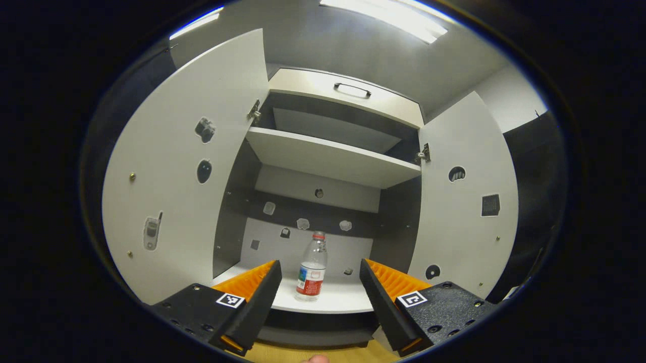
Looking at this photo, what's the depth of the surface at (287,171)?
579mm from the camera.

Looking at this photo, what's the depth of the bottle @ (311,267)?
322mm from the camera.

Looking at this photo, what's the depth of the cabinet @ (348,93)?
388mm from the camera.

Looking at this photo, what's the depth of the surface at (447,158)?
283mm from the camera.

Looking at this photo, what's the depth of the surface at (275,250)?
520mm from the camera.

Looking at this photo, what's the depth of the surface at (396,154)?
535mm from the camera.

